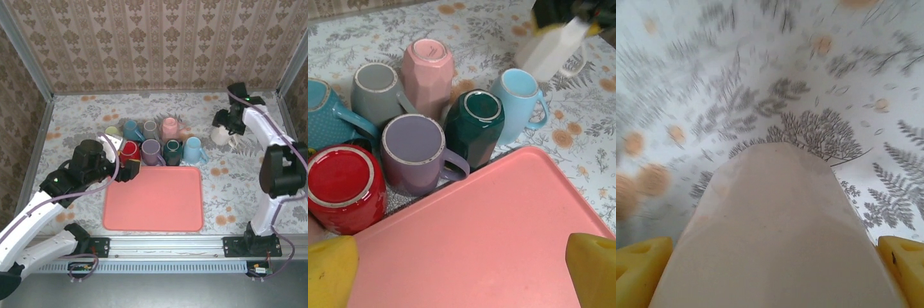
In the wrist camera image, what side-to-side and up-down translation aligns the tool tip with the mug @ column 550, row 57? In millimeters, please. Answer: Right: 149 mm; up: 38 mm
What's the distance between the gripper's fingertips and the tray @ column 506, row 225? In millimeters, please. Answer: Around 272 mm
